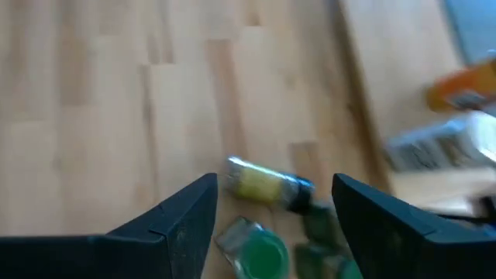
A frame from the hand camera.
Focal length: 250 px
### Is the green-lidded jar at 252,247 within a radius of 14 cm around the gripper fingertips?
Yes

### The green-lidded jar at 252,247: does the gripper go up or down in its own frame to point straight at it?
Down

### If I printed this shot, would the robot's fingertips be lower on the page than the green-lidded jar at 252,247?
No

